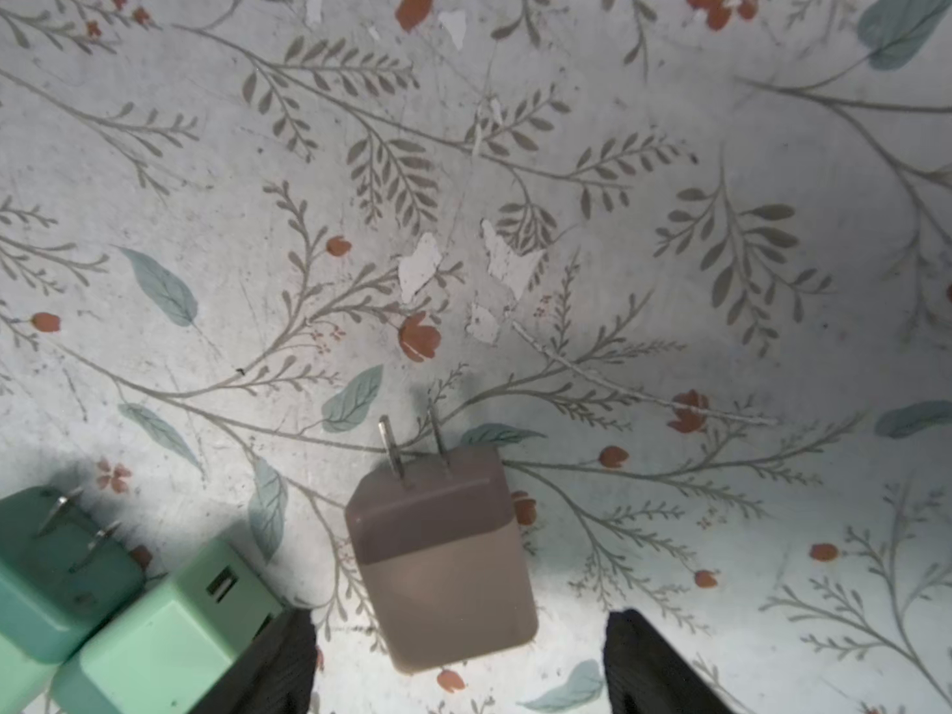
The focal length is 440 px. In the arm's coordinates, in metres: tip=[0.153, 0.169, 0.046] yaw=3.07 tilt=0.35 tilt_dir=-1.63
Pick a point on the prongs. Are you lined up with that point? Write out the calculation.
Prongs: pixel (391, 448)
Spot straight below the gripper: (471, 595)
Gap right in the image ≈ -0.024 m
Gap up in the image ≈ 0.029 m
Image right, in the arm's axes = (cos(yaw), sin(yaw)) = (cos(3.07), sin(3.07)) = (-0.997, 0.072)
Image up, in the arm's axes = (-sin(yaw), cos(yaw)) = (-0.072, -0.997)
Move = gap right × image right + gap up × image up = -0.024 × (-0.997, 0.072) + 0.029 × (-0.072, -0.997) = (0.022, -0.031) m
Goal = tip + move = (0.153, 0.169) + (0.022, -0.031) = (0.175, 0.138) m
Length of the move = √(0.022² + (-0.031)²) = 0.038 m
Lined up (within 0.02 m)? 0.038 ≥ 0.02, so no
